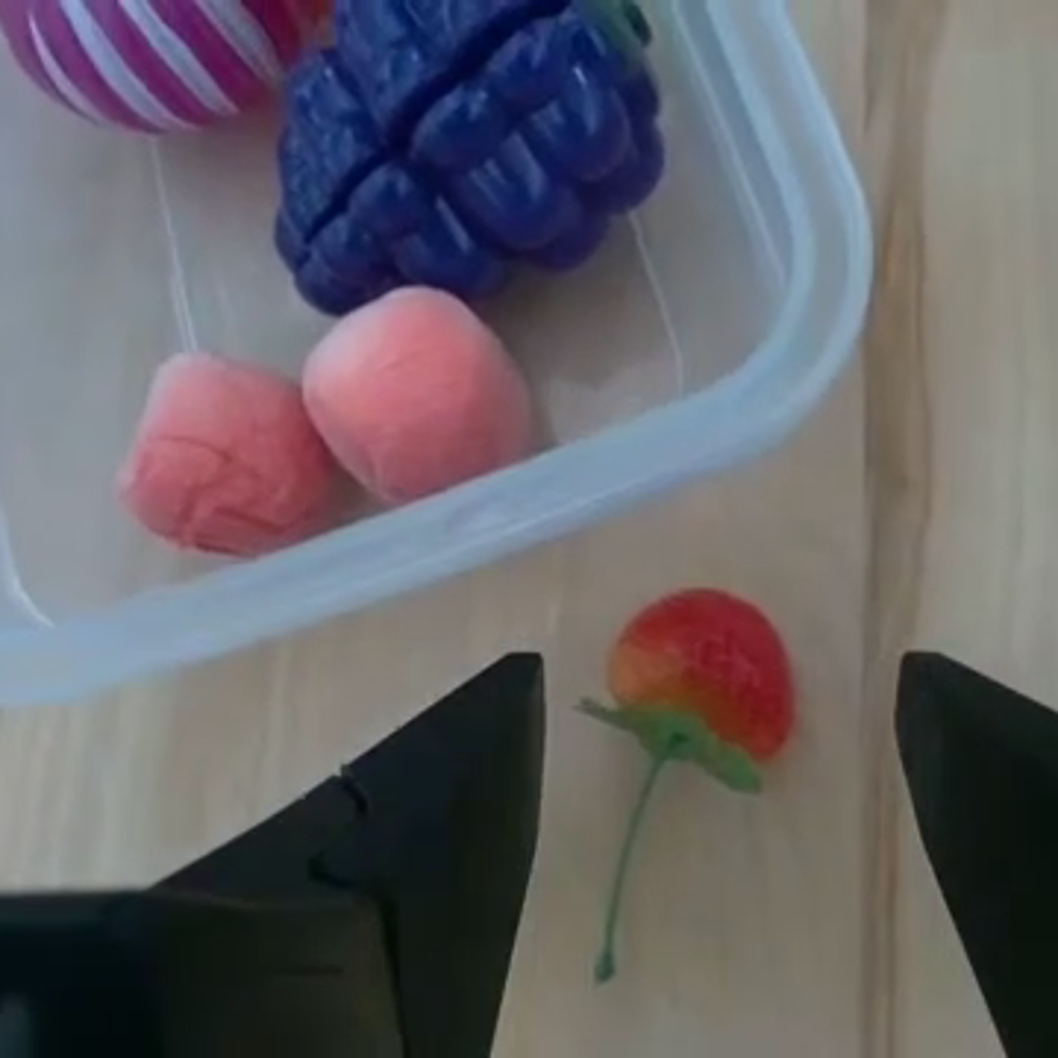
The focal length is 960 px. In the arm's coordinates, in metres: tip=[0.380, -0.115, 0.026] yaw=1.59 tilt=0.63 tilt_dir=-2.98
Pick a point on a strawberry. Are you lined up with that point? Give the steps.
Strawberry: pixel (697, 656)
Going straight down, the gripper lands at: (732, 713)
Gap right in the image ~ -0.004 m
Gap up in the image ~ 0.008 m
Image right, in the arm's axes = (cos(yaw), sin(yaw)) = (cos(1.59), sin(1.59)) = (-0.019, 1.000)
Image up, in the arm's axes = (-sin(yaw), cos(yaw)) = (-1.000, -0.019)
Move = gap right * image right + gap up * image up = -0.004 * (-0.019, 1.000) + 0.008 * (-1.000, -0.019) = (-0.008, -0.004) m
Goal = tip + move = (0.380, -0.115) + (-0.008, -0.004) = (0.372, -0.119) m
Length of the move = sqrt((-0.008)**2 + (-0.004)**2) = 0.009 m
Lined up (within 0.02 m)? 0.009 < 0.02, so yes
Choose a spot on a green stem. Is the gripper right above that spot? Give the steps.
Green stem: pixel (606, 959)
Going straight down, the gripper lands at: (732, 713)
Gap right in the image ~ -0.019 m
Gap up in the image ~ -0.033 m
Image right, in the arm's axes = (cos(yaw), sin(yaw)) = (cos(1.59), sin(1.59)) = (-0.019, 1.000)
Image up, in the arm's axes = (-sin(yaw), cos(yaw)) = (-1.000, -0.019)
Move = gap right * image right + gap up * image up = -0.019 * (-0.019, 1.000) + (-0.033) * (-1.000, -0.019) = (0.033, -0.018) m
Goal = tip + move = (0.380, -0.115) + (0.033, -0.018) = (0.413, -0.133) m
Length of the move = sqrt(0.033**2 + (-0.018)**2) = 0.038 m
Lined up (within 0.02 m)? 0.038 >= 0.02, so no
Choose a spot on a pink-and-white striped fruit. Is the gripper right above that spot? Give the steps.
Pink-and-white striped fruit: pixel (148, 63)
Going straight down, the gripper lands at: (732, 713)
Gap right in the image ~ -0.087 m
Gap up in the image ~ 0.098 m
Image right, in the arm's axes = (cos(yaw), sin(yaw)) = (cos(1.59), sin(1.59)) = (-0.019, 1.000)
Image up, in the arm's axes = (-sin(yaw), cos(yaw)) = (-1.000, -0.019)
Move = gap right * image right + gap up * image up = -0.087 * (-0.019, 1.000) + 0.098 * (-1.000, -0.019) = (-0.096, -0.089) m
Goal = tip + move = (0.380, -0.115) + (-0.096, -0.089) = (0.284, -0.204) m
Length of the move = sqrt((-0.096)**2 + (-0.089)**2) = 0.131 m
Lined up (within 0.02 m)? 0.131 >= 0.02, so no
